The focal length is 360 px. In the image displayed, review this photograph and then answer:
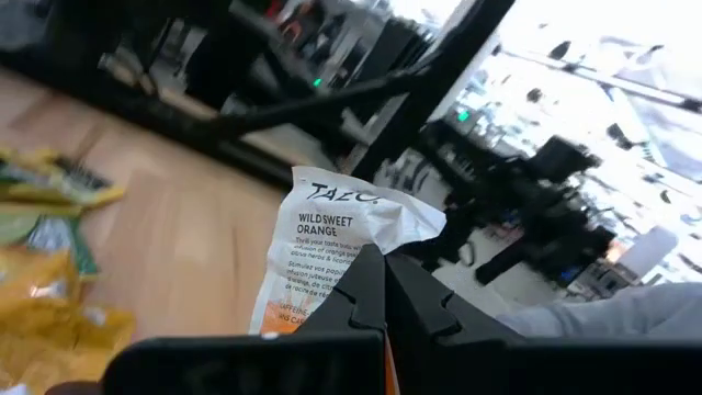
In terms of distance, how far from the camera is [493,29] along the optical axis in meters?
0.440

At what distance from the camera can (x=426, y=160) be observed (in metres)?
0.730

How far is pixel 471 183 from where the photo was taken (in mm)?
642

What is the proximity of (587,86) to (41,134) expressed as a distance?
182.26 inches

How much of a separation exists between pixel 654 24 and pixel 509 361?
4.767 meters

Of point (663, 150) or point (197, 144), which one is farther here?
point (663, 150)

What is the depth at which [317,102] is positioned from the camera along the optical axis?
0.437m

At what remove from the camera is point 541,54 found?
4.027m

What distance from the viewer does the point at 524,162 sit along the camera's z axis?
57.9cm

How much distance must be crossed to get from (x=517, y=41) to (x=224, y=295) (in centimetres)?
483.8

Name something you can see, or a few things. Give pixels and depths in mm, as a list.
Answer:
- white-and-orange tea sachet (330, 258): 122 mm

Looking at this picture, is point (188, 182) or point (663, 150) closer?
point (188, 182)

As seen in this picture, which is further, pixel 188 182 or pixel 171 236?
pixel 188 182

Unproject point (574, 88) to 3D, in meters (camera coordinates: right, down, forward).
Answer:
(2.418, -1.239, 3.870)

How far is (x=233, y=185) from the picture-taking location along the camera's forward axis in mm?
408

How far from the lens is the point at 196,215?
319 mm

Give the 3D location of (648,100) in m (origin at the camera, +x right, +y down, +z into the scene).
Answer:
(2.919, -0.998, 3.481)

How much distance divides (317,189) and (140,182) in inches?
9.78
